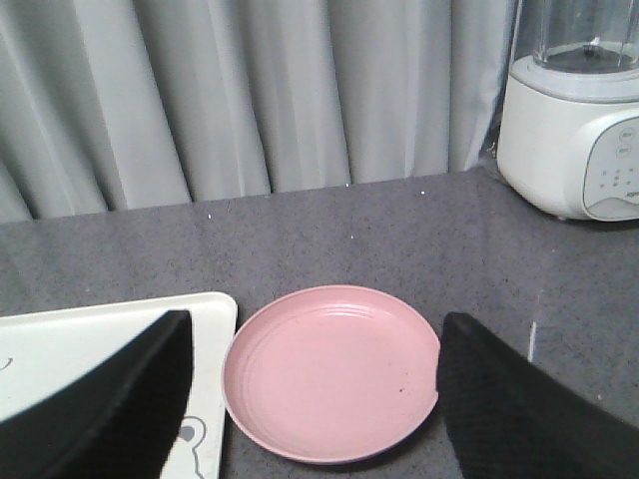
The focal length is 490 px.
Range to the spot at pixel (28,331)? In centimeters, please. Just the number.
54.9
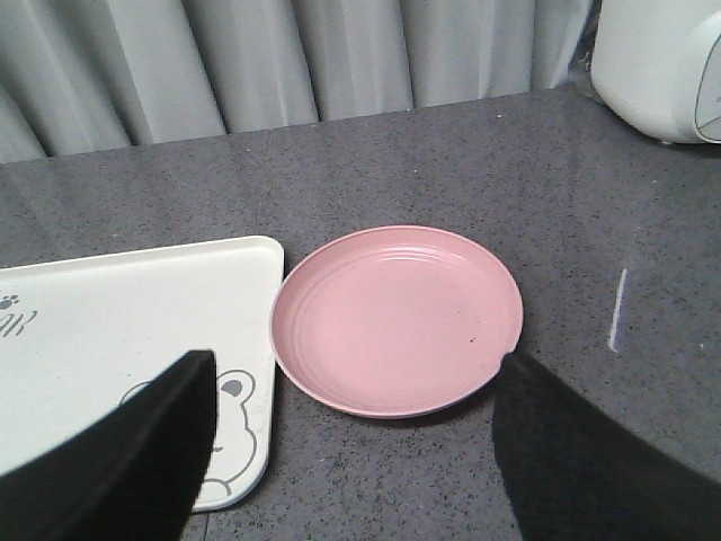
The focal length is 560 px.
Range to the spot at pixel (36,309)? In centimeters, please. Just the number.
52.6
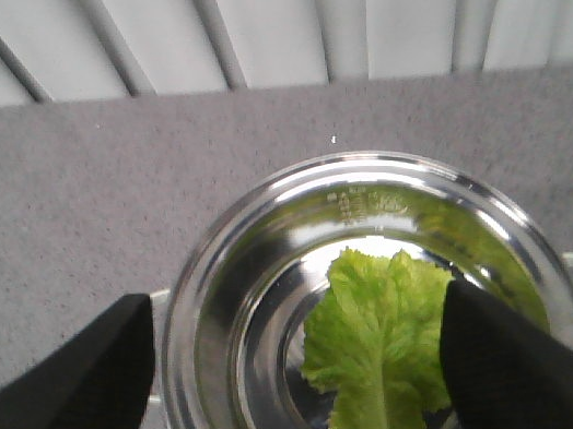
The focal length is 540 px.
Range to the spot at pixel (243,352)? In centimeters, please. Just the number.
38.3
